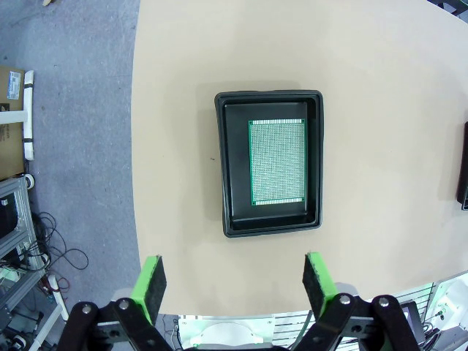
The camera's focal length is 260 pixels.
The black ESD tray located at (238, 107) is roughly 5.2 inches across.
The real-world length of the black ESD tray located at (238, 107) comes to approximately 7.5 inches.
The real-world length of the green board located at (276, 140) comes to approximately 4.7 inches.
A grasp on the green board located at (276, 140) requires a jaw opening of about 3.1 inches.
